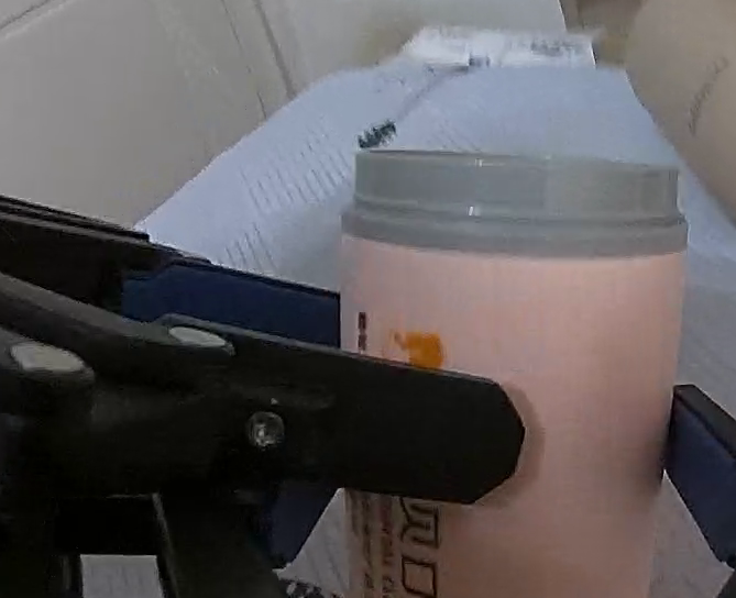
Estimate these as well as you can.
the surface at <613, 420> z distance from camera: 11.2 cm.
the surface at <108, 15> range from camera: 127.8 cm.
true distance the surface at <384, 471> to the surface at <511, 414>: 1.8 cm.
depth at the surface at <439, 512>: 11.6 cm.
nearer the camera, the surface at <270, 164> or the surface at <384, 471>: The surface at <384, 471>.
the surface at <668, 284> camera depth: 11.4 cm.
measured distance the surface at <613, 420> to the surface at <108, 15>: 135.2 cm.
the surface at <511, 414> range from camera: 10.6 cm.
